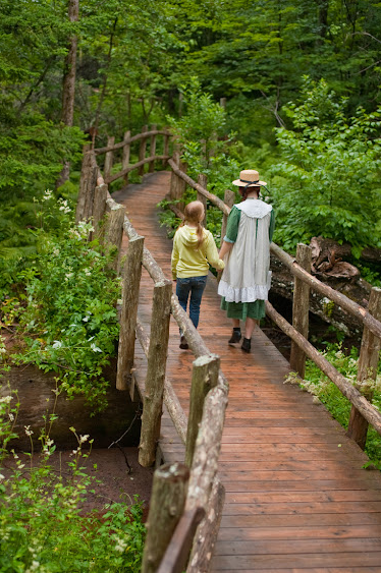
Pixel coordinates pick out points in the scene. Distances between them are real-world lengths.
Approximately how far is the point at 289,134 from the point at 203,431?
788 cm

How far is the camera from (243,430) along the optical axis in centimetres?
528

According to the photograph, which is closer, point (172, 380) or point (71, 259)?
point (172, 380)

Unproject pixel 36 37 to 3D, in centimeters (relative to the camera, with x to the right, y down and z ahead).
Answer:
(-219, -354, 869)

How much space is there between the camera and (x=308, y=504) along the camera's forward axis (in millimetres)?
4386

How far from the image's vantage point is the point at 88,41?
43.8 ft

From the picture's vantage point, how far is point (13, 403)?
22.2ft

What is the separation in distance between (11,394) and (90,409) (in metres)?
0.92

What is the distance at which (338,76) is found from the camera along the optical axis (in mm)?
15319

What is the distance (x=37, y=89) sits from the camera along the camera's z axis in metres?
12.1

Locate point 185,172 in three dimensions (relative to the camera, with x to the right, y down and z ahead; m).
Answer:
(-0.09, -2.31, 12.42)

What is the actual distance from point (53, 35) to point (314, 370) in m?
6.20

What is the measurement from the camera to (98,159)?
65.0ft

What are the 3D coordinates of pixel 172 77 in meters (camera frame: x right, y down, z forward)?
(-0.54, -6.31, 18.53)

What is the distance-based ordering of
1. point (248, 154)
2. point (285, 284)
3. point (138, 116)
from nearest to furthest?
point (285, 284) < point (248, 154) < point (138, 116)

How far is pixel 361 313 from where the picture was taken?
16.5ft

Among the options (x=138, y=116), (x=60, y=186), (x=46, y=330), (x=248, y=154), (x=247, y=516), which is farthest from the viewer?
(x=138, y=116)

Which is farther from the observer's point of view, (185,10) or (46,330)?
(185,10)

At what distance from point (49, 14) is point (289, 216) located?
4862 millimetres

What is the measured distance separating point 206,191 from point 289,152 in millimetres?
2259

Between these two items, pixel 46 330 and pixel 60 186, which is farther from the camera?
pixel 60 186

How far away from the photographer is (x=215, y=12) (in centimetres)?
1579

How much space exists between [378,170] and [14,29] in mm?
6158
